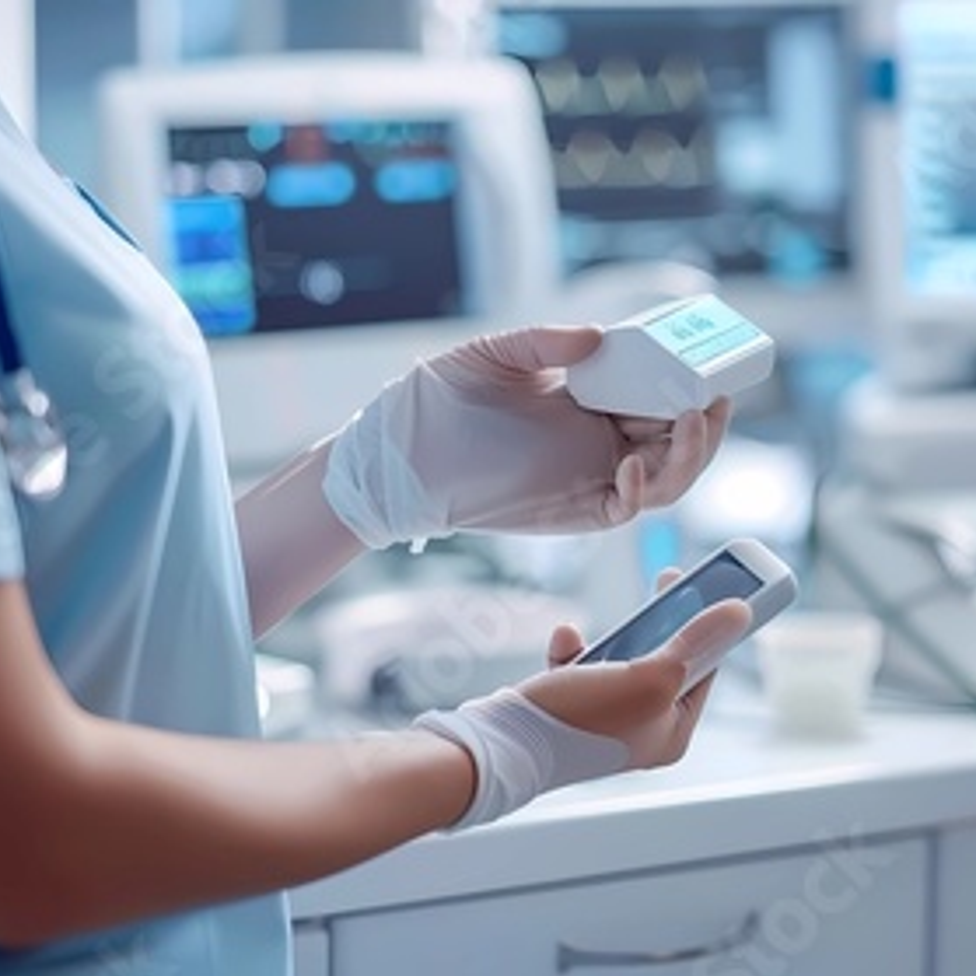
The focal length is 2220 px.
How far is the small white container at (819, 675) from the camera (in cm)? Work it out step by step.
Endpoints: (817, 610), (817, 739)
Real size ≈ 10.7 cm
Size in the image = 739 - 610 = 129 px
Depth = focal length × real size / size in the image = 2220 × 10.7 / 129 = 184.1 cm
